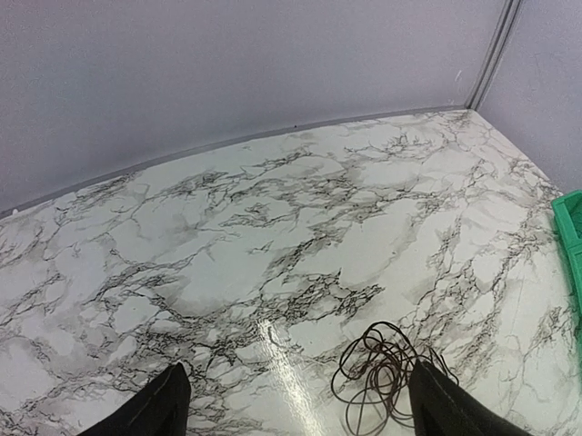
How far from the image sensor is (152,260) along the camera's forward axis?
349 millimetres

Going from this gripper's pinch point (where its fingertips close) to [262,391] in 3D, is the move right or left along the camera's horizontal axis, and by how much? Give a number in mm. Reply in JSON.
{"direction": "left", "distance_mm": 34}

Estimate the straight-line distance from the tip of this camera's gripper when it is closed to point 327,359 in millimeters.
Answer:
220

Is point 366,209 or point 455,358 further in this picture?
point 366,209

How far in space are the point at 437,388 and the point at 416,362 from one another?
0.26 meters

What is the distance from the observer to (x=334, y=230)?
1.310 ft

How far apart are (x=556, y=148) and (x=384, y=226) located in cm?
55.7

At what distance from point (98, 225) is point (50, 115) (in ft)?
0.60

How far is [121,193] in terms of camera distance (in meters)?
0.41

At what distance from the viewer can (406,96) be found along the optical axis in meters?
0.62

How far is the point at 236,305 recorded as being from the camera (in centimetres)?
32.4

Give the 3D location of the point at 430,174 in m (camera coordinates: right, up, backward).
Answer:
(0.231, 0.085, -0.491)

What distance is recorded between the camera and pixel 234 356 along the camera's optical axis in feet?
0.94

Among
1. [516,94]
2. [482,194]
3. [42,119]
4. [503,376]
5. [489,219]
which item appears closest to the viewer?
[503,376]

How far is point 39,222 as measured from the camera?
0.36 metres

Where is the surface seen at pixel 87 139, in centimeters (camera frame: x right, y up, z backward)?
(-32.5, 13.2, -39.0)

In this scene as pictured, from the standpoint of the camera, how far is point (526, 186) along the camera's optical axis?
1.668 ft

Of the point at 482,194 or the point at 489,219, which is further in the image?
the point at 482,194

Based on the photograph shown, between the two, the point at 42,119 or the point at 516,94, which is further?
the point at 516,94

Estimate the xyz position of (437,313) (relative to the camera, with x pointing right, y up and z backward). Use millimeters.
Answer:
(169, -107, -331)

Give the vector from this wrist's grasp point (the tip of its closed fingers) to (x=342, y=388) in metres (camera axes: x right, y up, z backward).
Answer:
(0.045, -0.110, -0.181)

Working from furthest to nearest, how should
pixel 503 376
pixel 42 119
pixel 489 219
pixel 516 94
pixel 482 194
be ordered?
pixel 516 94 → pixel 482 194 → pixel 489 219 → pixel 42 119 → pixel 503 376

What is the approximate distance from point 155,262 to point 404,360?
0.31m

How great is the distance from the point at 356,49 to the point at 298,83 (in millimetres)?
123

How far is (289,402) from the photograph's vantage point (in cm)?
26.2

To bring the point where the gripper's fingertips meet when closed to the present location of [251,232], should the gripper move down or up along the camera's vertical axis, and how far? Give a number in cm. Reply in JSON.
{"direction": "up", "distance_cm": 4.3}

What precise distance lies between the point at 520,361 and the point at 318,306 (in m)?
0.27
